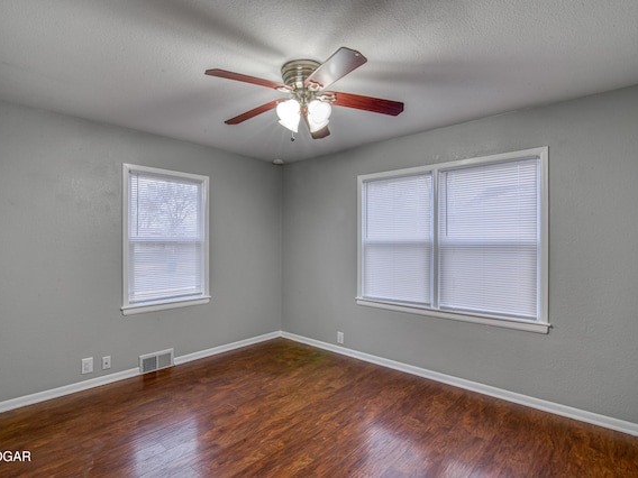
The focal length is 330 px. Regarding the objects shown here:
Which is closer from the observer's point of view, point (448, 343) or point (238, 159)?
point (448, 343)

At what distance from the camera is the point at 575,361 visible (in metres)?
2.72

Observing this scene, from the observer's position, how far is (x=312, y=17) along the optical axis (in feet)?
5.62

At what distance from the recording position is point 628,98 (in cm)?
255

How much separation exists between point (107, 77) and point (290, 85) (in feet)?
4.31

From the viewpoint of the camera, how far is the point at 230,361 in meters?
3.84

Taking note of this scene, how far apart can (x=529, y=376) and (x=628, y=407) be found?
2.00 feet

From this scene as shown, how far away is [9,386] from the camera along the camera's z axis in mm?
2652

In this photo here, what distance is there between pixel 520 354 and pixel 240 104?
10.5ft

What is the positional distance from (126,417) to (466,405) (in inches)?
110

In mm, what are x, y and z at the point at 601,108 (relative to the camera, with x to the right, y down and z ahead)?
(2167, -1006, 2646)

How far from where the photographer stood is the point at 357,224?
4.07 meters

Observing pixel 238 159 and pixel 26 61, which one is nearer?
pixel 26 61

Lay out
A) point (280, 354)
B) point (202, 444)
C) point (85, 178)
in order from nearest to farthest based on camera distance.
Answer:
point (202, 444) → point (85, 178) → point (280, 354)

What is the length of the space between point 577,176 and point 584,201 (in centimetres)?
20

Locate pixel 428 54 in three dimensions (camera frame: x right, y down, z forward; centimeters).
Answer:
(67, -113, 207)

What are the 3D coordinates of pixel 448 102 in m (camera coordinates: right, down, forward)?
(1.06, -1.12, 2.79)

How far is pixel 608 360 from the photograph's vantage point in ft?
8.54

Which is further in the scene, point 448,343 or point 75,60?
point 448,343

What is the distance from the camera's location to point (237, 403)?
2869 mm

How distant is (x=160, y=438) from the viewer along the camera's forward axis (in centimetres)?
233

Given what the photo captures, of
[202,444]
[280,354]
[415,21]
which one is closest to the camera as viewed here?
[415,21]

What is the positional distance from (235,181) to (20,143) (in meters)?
2.15
